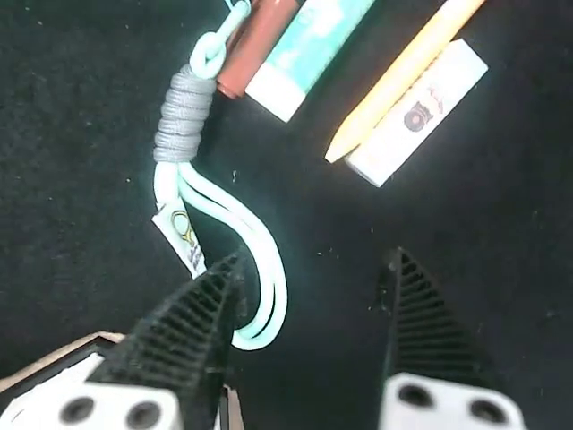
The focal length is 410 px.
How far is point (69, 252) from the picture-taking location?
0.173 m

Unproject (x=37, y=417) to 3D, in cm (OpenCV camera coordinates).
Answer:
(-4.2, 3.6, 7.0)

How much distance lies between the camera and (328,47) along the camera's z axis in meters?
0.145

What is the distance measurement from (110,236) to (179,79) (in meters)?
0.073

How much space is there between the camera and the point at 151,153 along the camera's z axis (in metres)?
0.165

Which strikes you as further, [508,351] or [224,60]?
[508,351]

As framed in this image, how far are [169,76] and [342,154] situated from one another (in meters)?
0.074

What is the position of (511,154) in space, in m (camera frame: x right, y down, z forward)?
(0.100, -0.024, 0.176)

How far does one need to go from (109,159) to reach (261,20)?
0.080m

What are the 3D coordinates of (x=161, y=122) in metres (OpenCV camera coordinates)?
(-0.045, -0.033, 0.154)

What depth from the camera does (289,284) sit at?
0.608ft

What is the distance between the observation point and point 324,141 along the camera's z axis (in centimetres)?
17.0

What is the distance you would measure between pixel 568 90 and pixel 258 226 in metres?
0.142

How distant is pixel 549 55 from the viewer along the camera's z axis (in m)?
0.166

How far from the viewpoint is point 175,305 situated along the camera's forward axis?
10.3 cm

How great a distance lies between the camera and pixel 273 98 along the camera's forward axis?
151mm

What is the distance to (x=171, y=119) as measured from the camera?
0.499 feet

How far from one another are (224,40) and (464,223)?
12.8cm

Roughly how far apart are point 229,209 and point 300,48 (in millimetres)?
67
